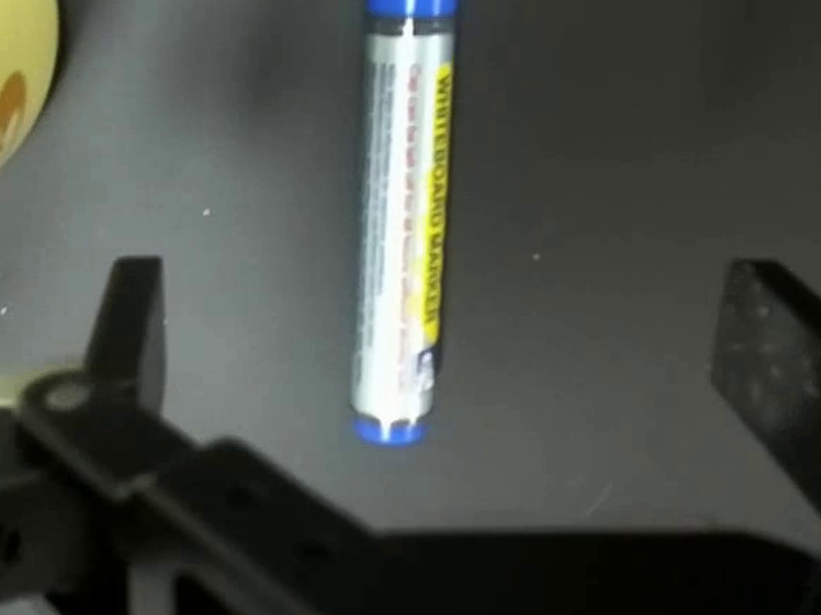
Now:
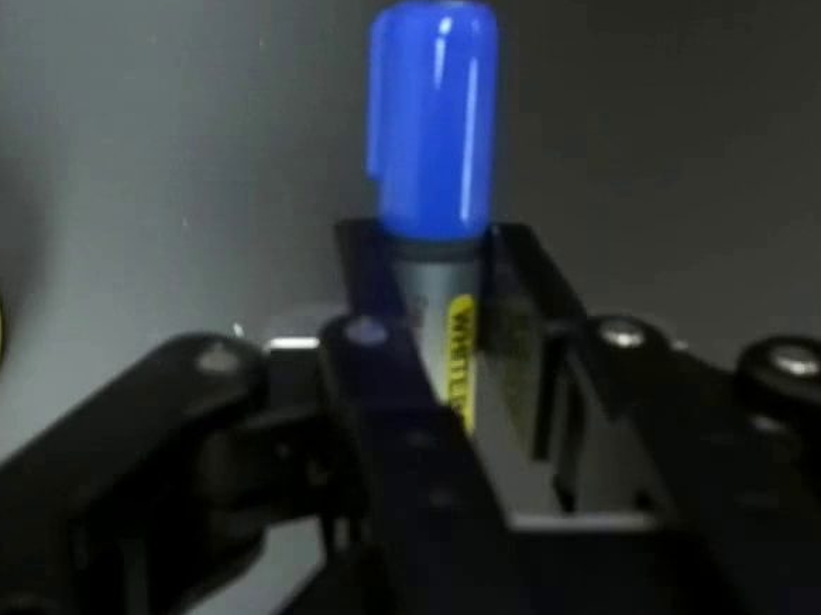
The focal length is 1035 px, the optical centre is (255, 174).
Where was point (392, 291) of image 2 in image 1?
on the gripper
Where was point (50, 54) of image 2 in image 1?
out of view
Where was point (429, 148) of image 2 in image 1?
moved
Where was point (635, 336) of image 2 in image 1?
on the gripper
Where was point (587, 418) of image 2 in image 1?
on the gripper
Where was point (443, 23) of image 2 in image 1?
moved
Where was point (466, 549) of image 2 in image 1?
on the gripper
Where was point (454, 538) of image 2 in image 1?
on the gripper
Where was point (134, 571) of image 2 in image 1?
on the gripper
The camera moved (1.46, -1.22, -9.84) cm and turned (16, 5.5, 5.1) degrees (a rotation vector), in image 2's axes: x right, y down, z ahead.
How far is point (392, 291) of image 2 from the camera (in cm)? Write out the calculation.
In image 1: it moves with the camera, so can't triangulate
Depth by eye ≈ 14.2 cm
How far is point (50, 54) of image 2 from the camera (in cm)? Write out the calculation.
In image 1: out of view, so can't triangulate
Depth by eye ≈ 31.5 cm
